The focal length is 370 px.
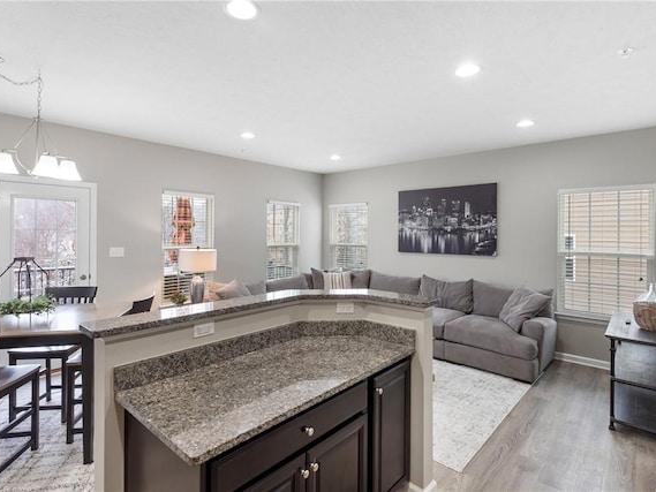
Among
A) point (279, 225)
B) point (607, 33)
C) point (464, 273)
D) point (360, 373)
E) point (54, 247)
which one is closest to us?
point (360, 373)

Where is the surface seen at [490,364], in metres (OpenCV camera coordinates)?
(1.79, 1.31, 4.09)

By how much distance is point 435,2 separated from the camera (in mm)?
1852

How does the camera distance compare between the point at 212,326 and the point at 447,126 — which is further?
the point at 447,126

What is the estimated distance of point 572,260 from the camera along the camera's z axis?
4496 millimetres

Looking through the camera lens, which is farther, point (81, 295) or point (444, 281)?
point (444, 281)

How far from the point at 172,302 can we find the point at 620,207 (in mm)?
5368

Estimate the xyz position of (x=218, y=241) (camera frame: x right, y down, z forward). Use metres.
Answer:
(-1.63, -0.07, 5.37)

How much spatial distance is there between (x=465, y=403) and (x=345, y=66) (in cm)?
302

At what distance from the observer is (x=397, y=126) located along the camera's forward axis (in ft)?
13.0

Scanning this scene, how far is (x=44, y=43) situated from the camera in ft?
7.17

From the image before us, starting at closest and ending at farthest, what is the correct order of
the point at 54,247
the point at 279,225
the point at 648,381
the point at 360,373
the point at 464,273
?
the point at 360,373, the point at 648,381, the point at 54,247, the point at 464,273, the point at 279,225

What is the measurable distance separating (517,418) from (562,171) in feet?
9.87

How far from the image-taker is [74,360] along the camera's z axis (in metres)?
2.62

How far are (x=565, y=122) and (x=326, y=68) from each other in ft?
8.92

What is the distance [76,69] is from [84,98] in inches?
24.9

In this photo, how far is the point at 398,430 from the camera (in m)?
1.99

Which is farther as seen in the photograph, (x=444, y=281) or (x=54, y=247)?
(x=444, y=281)

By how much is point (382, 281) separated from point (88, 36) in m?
4.77

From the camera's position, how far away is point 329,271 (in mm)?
6230

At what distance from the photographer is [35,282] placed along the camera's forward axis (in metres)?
3.80

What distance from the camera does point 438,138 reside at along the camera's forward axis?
4.47 m

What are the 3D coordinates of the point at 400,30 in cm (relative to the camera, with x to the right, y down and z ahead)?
(41, -123, 210)
